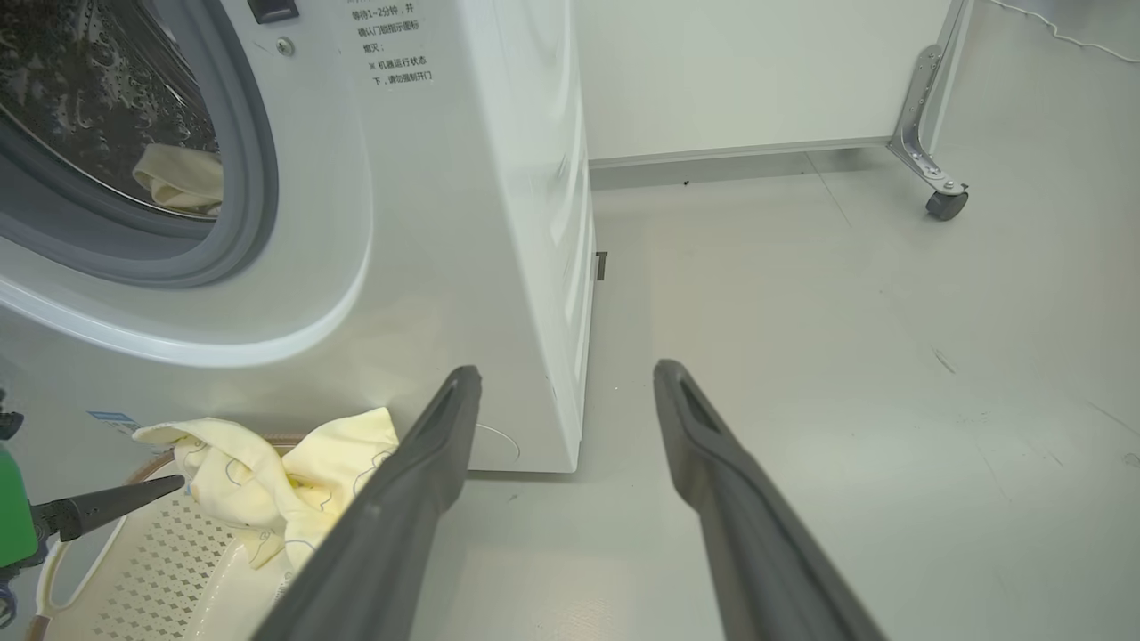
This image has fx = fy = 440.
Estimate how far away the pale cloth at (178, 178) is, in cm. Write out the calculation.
Physical span ≈ 5.9 cm
Opposite edges: (174, 209), (184, 147)
Apparent span = √((184 − 174)² + (209 − 147)²) = 63 px
Depth = focal length × physical span / apparent span = 440 × 5.9 / 63 = 41.2 cm
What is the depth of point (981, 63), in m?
1.167
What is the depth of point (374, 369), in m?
0.374
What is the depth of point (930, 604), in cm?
37.8
